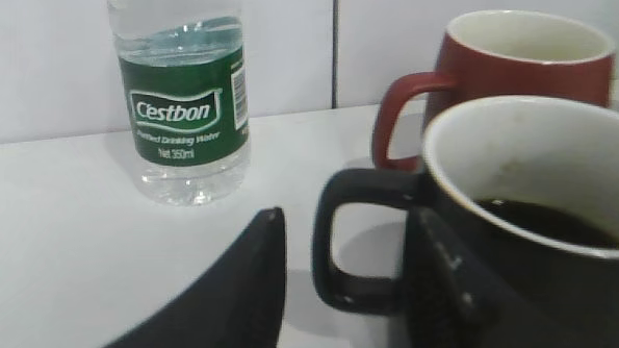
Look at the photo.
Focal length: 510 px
L/R offset to the cup at pixel (491, 63) ... right by 7 centimeters
estimated depth of the cup at pixel (491, 63) ... 23 centimeters
